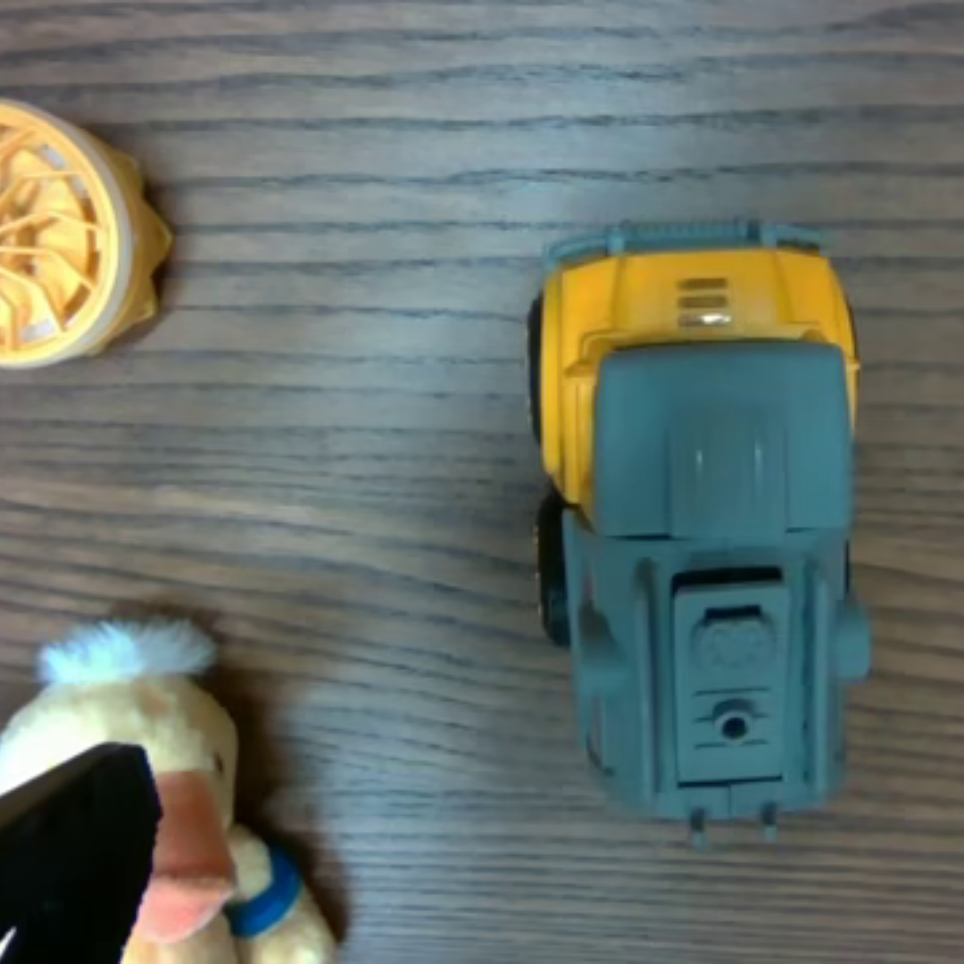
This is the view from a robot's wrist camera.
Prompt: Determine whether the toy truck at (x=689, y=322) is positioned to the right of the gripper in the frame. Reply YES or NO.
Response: YES

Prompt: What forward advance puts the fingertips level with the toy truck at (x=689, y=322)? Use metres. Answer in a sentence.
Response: Along where the gripper points, the separation between its tips and the toy truck at (x=689, y=322) is 0.072 m.

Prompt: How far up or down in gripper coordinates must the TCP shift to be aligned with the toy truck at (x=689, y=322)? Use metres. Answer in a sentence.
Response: The TCP, moving up or down in the gripper's own frame to center on the toy truck at (x=689, y=322), needs to go 0.034 m up.

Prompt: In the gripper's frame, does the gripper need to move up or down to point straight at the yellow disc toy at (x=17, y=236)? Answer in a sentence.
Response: To aim directly at the yellow disc toy at (x=17, y=236), the end effector must shift, in its own frame, up.

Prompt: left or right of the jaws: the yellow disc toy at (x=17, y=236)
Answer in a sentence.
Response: The yellow disc toy at (x=17, y=236) lies to the gripper's left.

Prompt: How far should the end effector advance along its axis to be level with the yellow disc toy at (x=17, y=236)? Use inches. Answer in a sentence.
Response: Projected onto the approach axis, the distance from the fingertips to the yellow disc toy at (x=17, y=236) comes to 4.0 in.

